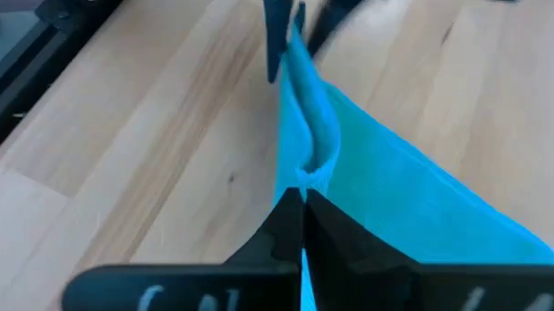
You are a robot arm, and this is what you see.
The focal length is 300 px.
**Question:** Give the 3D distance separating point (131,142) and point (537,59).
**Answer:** 37.3 cm

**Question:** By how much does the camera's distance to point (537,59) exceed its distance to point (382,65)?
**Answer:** 4.4 cm

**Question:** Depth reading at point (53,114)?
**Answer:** 17.9 cm

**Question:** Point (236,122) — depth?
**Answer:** 20.4 cm

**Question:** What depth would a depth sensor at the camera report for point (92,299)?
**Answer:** 3.5 cm

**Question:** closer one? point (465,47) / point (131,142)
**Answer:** Point (131,142)

